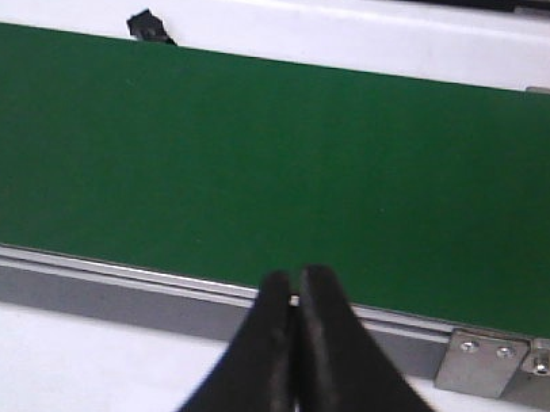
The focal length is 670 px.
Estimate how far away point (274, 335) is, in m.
0.089
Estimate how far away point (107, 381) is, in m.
0.348
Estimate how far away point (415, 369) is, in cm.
34.8
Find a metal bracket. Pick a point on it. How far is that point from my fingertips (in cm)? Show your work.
Where the fingertips would meet: at (312, 321), depth ≈ 11.7 cm
Metal bracket: at (481, 363), depth ≈ 30.8 cm
Forward = object depth - fingertip depth = 30.8 - 11.7 = 19.1 cm
Right of the fingertips ≈ 8.2 cm
Down from the fingertips ≈ 7.1 cm
Straight-line distance = sqrt(forward^2 + right^2 + down^2) = sqrt(19.1^2 + 8.2^2 + 7.1^2) = 22.0 cm
